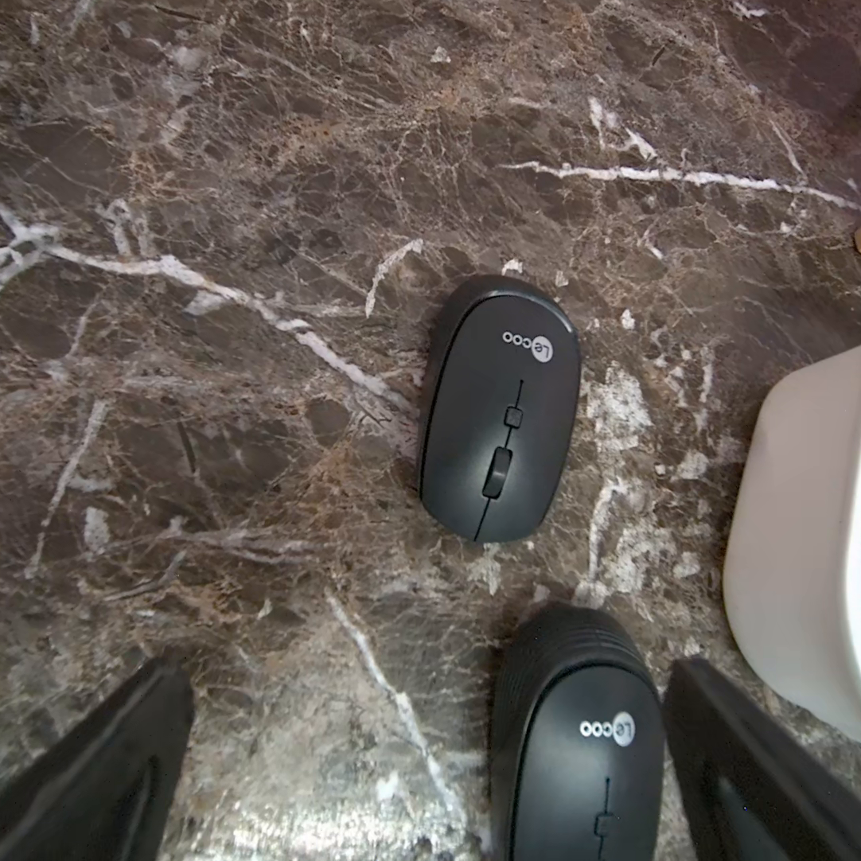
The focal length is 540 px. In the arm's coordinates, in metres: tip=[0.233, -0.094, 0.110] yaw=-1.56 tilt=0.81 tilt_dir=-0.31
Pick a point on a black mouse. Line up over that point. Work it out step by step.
Black mouse: pixel (505, 362)
Where the gripper would land: (338, 620)
Gap right in the image ≈ 0.051 m
Gap up in the image ≈ 0.082 m
Image right, in the arm's axes = (cos(yaw), sin(yaw)) = (cos(-1.56), sin(-1.56)) = (0.011, -1.000)
Image up, in the arm's axes = (-sin(yaw), cos(yaw)) = (1.000, 0.011)
Move = gap right · image right + gap up · image up = 0.051 · (0.011, -1.000) + 0.082 · (1.000, 0.011) = (0.083, -0.050) m
New position = tip + move = (0.233, -0.094) + (0.083, -0.050) = (0.316, -0.144) m
Length of the move = √(0.083² + (-0.050)²) = 0.097 m
Lined up before the move (within 0.02 m)? 0.097 ≥ 0.02, so no
